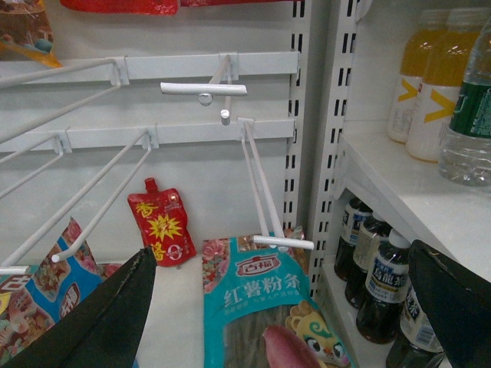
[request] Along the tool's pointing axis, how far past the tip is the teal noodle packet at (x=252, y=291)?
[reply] It's 10.4 in.
